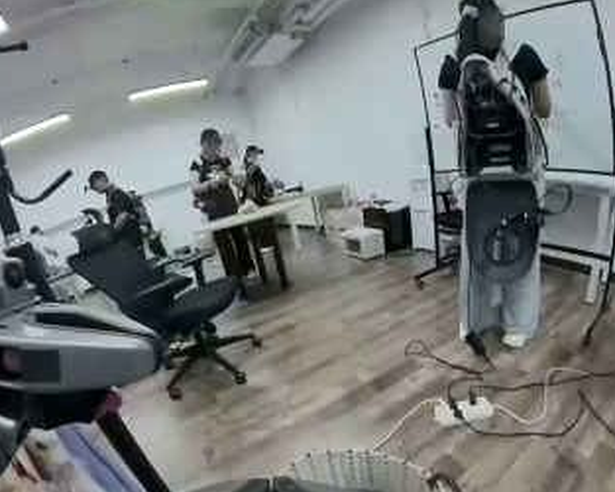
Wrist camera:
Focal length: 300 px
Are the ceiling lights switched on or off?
The ceiling lights look switched on.
the depth at the spot at (378, 477)? (Unit: m)
Depth: 0.51 m.
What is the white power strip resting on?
The wood-look floor
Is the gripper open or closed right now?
I can't tell, because the gripper's jaws aren't clearly visible in this view.
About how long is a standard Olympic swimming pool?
An Olympic swimming pool is 50 metres long.
